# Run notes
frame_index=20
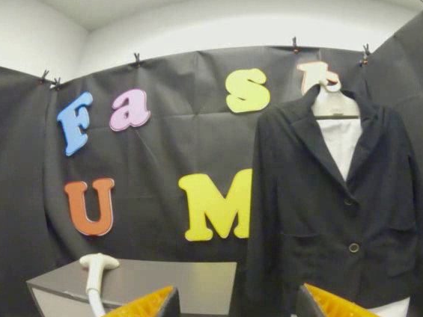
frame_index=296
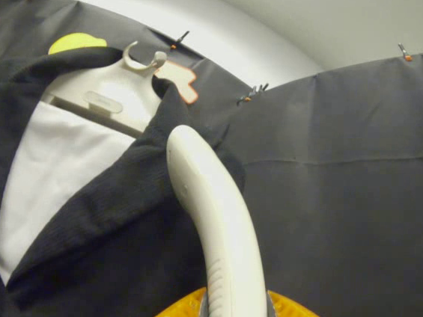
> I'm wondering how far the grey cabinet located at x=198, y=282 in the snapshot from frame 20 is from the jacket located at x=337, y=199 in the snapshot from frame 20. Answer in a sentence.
Going straight from the jacket located at x=337, y=199 in the snapshot from frame 20 to the grey cabinet located at x=198, y=282 in the snapshot from frame 20 covers 38.3 cm.
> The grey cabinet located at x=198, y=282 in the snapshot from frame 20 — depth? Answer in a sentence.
Along the camera's viewing axis, the grey cabinet located at x=198, y=282 in the snapshot from frame 20 is 47.9 cm out.
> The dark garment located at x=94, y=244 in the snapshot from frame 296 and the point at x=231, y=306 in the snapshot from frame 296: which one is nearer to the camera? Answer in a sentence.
Looking at the dark garment located at x=94, y=244 in the snapshot from frame 296 and the point at x=231, y=306 in the snapshot from frame 296, the camera sits closer to the point at x=231, y=306 in the snapshot from frame 296.
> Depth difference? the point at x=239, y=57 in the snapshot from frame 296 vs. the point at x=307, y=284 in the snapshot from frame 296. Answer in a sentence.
Subtracting the depth of the point at x=307, y=284 in the snapshot from frame 296 from that of the point at x=239, y=57 in the snapshot from frame 296 gives 68.7 cm.
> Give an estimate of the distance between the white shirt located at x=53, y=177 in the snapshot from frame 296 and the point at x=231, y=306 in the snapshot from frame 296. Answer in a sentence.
The estimated distance from the point at x=231, y=306 in the snapshot from frame 296 to the white shirt located at x=53, y=177 in the snapshot from frame 296 is 17.9 cm.
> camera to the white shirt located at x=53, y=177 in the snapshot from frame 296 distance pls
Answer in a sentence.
From the lens, the white shirt located at x=53, y=177 in the snapshot from frame 296 is about 17.3 cm away.
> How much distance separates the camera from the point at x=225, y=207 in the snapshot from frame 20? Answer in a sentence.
The scene depth at the point at x=225, y=207 in the snapshot from frame 20 is 93.0 cm.
